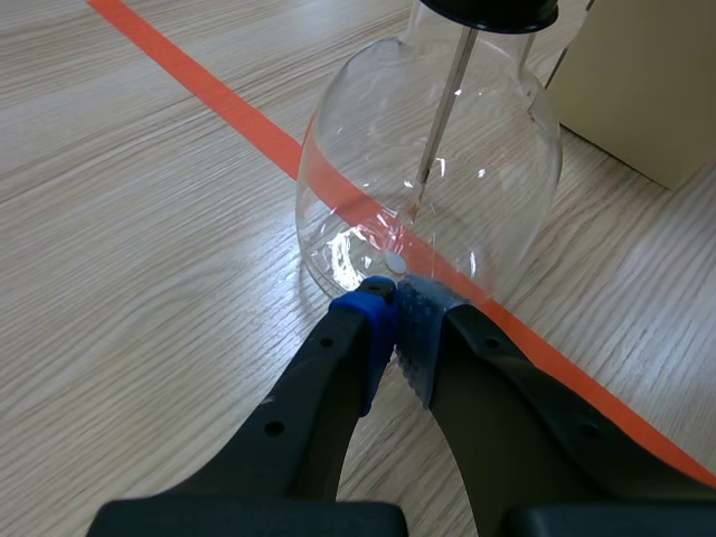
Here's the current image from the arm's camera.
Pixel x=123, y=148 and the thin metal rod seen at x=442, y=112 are 7.2 inches apart.
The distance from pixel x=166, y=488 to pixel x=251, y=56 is 10.2 inches.
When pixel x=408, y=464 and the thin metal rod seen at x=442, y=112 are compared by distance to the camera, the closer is the thin metal rod seen at x=442, y=112.
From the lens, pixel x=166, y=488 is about 5.7 inches away.
